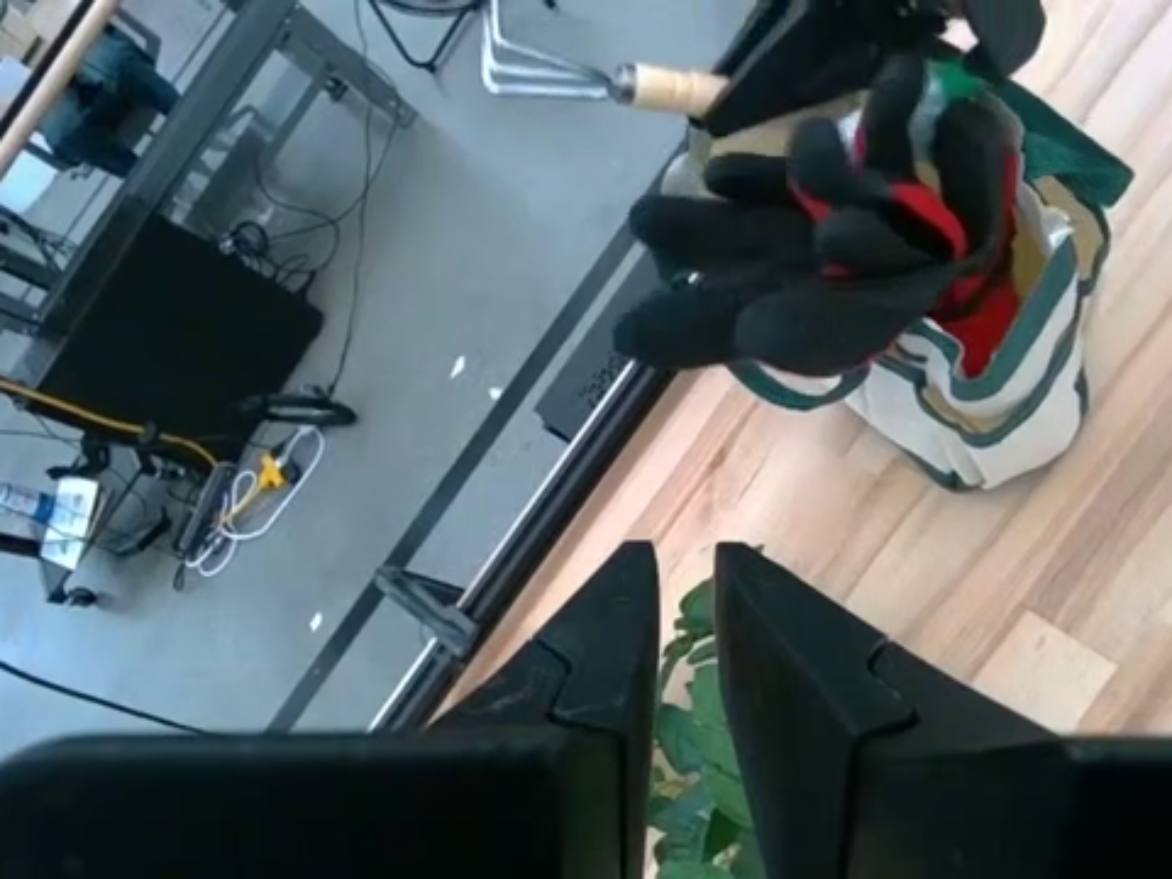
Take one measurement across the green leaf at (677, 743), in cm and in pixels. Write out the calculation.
Real size: about 2.5 cm
Edge pixels: (672, 707), (682, 772)
Size in pixels = sqrt((682 - 672)^2 + (772 - 707)^2) = 66 px
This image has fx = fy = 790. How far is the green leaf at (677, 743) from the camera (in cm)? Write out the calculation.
Distance from the camera = focal length * real size / size in pixels = 790 * 2.5 / 66 = 29.9 cm
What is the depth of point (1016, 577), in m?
0.370
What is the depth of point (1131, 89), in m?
0.428
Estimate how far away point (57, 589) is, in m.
2.455
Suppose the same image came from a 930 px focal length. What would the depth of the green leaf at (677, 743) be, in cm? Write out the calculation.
Distance from the camera = focal length * real size / size in pixels = 930 * 2.5 / 66 = 35.2 cm
